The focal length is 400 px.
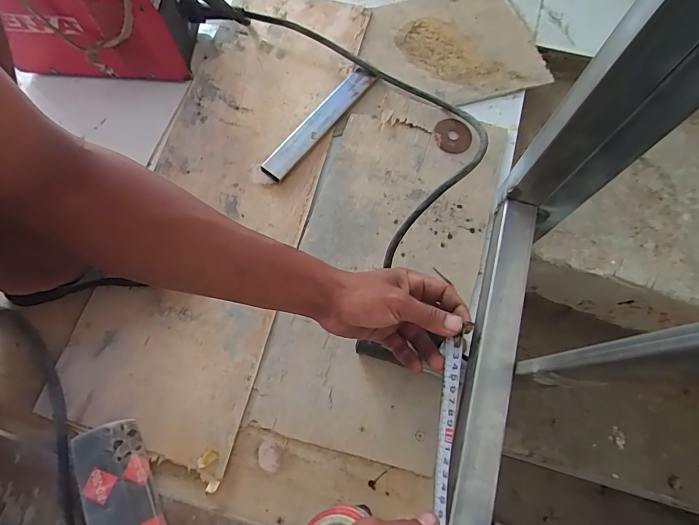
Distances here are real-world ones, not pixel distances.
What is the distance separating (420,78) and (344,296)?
431 millimetres

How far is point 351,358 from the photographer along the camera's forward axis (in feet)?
1.533

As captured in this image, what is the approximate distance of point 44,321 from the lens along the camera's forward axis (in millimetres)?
491

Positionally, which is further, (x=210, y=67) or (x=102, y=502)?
(x=210, y=67)

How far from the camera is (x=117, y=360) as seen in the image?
18.37 inches

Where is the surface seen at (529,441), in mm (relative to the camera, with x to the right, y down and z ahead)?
(311, 310, 686)

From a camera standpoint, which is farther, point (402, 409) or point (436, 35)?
point (436, 35)

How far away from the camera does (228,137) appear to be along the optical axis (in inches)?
22.61

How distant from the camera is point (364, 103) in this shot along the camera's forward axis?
580mm

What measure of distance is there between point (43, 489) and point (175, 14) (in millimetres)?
621

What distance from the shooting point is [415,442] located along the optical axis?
17.30 inches

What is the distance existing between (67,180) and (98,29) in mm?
372

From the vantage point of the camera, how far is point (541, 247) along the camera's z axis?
1.922ft

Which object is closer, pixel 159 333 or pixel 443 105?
pixel 159 333

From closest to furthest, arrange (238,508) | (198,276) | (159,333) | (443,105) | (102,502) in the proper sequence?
(198,276)
(102,502)
(238,508)
(159,333)
(443,105)

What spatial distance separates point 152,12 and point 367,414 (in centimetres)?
55.4

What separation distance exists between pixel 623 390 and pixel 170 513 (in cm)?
75.2

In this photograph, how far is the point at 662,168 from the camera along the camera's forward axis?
24.82 inches

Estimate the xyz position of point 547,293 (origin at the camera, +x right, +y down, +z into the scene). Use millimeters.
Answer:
(364, 56, 728)

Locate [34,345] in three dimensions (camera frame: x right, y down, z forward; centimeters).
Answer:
(-37.1, 9.7, 46.7)

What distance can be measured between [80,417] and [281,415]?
0.733 feet

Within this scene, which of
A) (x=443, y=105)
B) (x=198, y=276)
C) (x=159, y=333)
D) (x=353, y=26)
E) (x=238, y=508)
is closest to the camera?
(x=198, y=276)

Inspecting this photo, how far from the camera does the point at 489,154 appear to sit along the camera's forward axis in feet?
1.845
